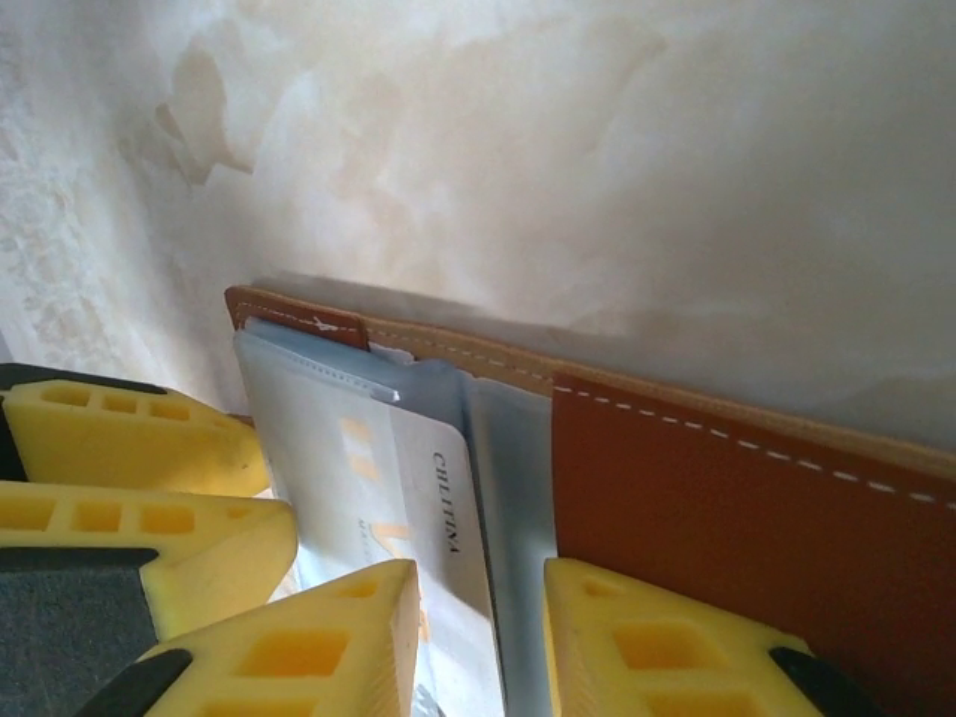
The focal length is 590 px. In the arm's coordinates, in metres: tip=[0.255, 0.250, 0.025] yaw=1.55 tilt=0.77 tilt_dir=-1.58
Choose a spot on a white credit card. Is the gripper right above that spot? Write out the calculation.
White credit card: at (433, 510)
Spot straight below the gripper: (482, 586)
Error right in the picture ≈ -0.008 m
Error up in the picture ≈ 0.012 m
Picture right, in the arm's axes = (cos(yaw), sin(yaw)) = (cos(1.55), sin(1.55)) = (0.021, 1.000)
Picture up, in the arm's axes = (-sin(yaw), cos(yaw)) = (-1.000, 0.021)
Move = error right × picture right + error up × picture up = -0.008 × (0.021, 1.000) + 0.012 × (-1.000, 0.021) = (-0.012, -0.008) m
Goal = tip + move = (0.255, 0.250) + (-0.012, -0.008) = (0.243, 0.242) m
Distance to move = √((-0.012)² + (-0.008)²) = 0.014 m
Lined up (within 0.02 m)? 0.014 < 0.02, so yes
